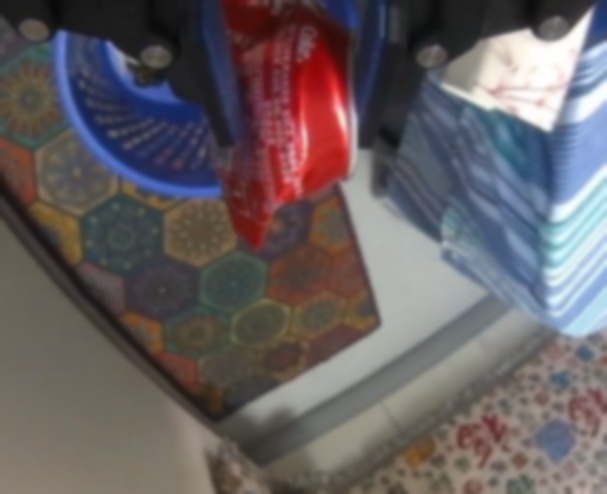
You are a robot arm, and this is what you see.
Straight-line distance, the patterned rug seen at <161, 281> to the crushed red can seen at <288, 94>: 61 cm.
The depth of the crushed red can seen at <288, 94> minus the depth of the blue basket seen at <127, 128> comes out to -26 cm.
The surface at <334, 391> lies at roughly 103 cm from the camera.
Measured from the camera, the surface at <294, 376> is 93 cm away.
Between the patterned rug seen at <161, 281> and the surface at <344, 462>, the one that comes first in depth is the patterned rug seen at <161, 281>.
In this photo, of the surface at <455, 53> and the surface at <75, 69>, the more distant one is the surface at <75, 69>.
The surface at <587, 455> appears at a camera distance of 65 cm.
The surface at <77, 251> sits 57 cm from the camera.
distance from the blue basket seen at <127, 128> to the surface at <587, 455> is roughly 101 cm
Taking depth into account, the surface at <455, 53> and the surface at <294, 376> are 92 cm apart.
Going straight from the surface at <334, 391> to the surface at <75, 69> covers 96 cm.
